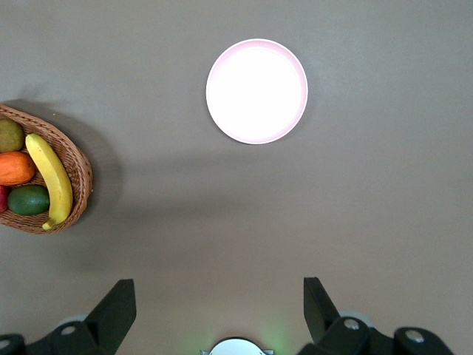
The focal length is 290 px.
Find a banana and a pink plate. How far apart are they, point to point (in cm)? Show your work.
Banana: at (51, 180), depth ≈ 58.5 cm
Pink plate: at (256, 90), depth ≈ 56.5 cm
Offset across the image ≈ 45.8 cm
Depth offset = 58.5 - 56.5 = 2.0 cm
Distance = sqrt(offset across the image^2 + depth offset^2) = sqrt(45.8^2 + 2.0^2) = 45.8 cm
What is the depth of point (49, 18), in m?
0.56
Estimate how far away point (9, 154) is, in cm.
57.5
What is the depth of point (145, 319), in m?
0.72
